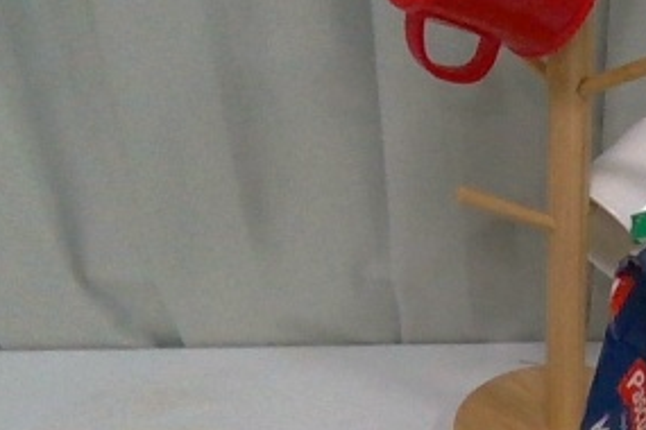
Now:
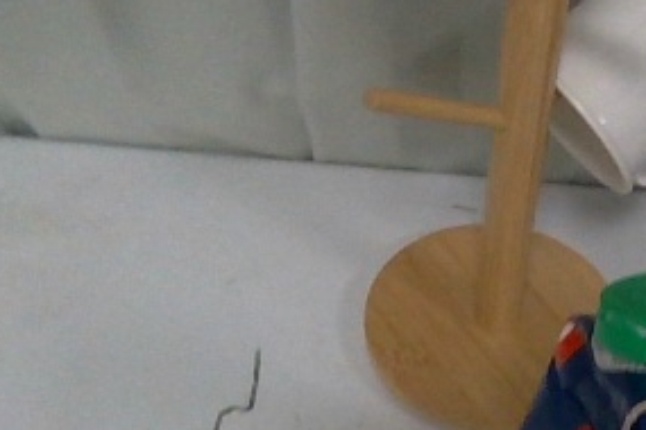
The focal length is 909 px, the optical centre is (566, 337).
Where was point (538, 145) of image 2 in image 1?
[581, 248]
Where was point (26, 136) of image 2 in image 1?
[176, 347]
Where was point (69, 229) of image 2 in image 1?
[209, 401]
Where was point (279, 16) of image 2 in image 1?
[378, 209]
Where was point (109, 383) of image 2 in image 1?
out of view
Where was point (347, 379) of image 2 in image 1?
out of view
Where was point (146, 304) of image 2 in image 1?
out of view
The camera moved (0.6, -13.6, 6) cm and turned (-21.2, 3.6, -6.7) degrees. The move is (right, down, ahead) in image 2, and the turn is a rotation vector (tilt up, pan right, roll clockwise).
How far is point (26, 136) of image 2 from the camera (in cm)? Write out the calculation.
In image 1: (176, 347)
Lens distortion: too large to triangulate
Depth ≈ 49.1 cm
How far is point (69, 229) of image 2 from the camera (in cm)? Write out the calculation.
In image 1: (209, 401)
Lens distortion: small
Corrected for the turn = (209, 401) rotated by (21.2, -3.6, 6.7) degrees = (135, 3)
Disparity in y = 3 - 229 = -226 px
Pixels from centre = 3 - 337 = -334 px
Depth = (focal length · move down - pixels from centre · move ahead) / disparity = (909 · (-13.6) - (-334) · 6) / (-226) = (-12362.4 - (-2004)) / (-226) = -10358.4 / (-226) = 45.8 cm
